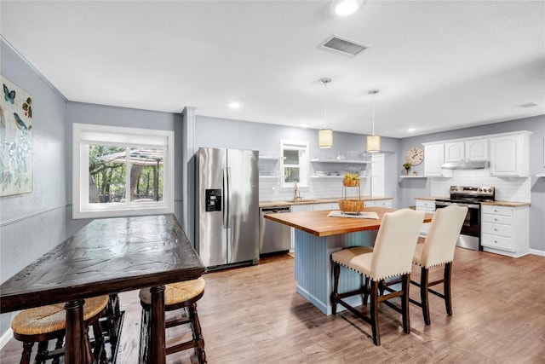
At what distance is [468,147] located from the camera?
5.25 meters

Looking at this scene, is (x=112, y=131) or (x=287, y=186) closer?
(x=112, y=131)

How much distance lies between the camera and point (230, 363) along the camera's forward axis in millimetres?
1925

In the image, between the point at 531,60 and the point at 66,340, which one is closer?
the point at 66,340

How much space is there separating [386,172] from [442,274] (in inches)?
144

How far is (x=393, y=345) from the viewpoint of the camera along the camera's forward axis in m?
2.11

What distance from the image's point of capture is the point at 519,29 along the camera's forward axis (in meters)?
1.91

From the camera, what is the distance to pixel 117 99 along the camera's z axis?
3.59 m

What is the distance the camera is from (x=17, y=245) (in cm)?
229

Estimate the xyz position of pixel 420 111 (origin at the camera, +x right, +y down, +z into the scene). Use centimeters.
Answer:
(242, -116, 425)

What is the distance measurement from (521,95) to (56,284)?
16.6 ft

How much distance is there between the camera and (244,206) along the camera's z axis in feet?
13.5

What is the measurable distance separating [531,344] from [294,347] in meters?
1.94

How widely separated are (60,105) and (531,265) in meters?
7.24

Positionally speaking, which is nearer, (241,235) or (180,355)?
(180,355)

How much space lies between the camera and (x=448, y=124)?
17.4 feet

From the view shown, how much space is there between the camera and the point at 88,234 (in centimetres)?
200

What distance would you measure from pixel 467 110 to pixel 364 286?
3459 mm

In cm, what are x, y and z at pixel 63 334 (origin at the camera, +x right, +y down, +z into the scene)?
(-112, 82, 139)

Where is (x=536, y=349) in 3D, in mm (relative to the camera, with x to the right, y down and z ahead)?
(2093, 1328, 2053)

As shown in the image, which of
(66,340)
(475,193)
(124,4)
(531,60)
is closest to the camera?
(66,340)

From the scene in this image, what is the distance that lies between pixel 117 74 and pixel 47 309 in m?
2.29

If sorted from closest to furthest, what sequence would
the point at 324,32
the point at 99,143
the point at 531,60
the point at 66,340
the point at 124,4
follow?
the point at 66,340
the point at 124,4
the point at 324,32
the point at 531,60
the point at 99,143
